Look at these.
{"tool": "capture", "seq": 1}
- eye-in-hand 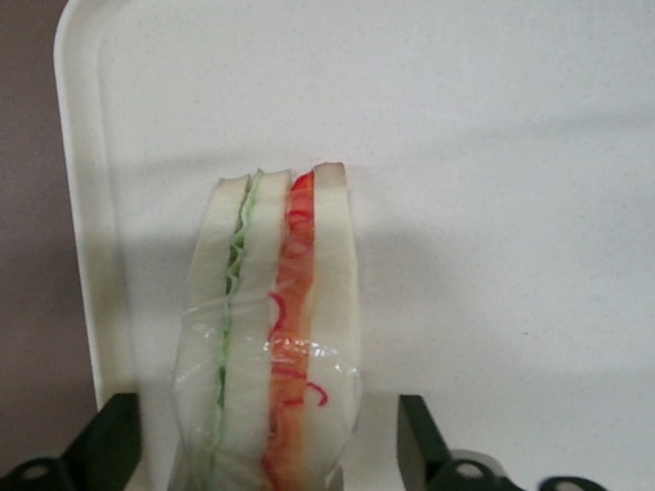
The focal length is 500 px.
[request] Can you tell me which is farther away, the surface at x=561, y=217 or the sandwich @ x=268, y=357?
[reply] The surface at x=561, y=217
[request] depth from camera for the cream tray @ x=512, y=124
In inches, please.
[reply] 7.1 inches
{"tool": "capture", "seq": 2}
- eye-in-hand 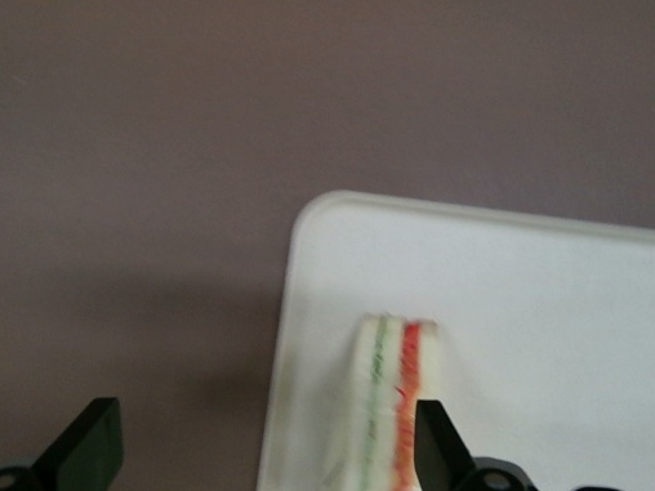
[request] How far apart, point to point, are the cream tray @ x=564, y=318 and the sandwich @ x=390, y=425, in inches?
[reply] 5.5 inches
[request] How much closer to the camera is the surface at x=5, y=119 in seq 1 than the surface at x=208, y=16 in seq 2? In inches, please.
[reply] 6.3 inches
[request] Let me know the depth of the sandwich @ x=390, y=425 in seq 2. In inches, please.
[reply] 10.9 inches
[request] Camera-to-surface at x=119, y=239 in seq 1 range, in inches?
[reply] 7.5 inches
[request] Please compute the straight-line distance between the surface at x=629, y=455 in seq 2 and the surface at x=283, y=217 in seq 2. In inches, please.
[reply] 10.7 inches
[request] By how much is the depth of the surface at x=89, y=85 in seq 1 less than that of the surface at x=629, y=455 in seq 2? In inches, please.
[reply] 5.5 inches
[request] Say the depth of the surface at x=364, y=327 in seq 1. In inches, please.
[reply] 7.5 inches
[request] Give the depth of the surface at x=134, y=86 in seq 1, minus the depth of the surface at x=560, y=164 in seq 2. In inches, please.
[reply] -5.8 inches
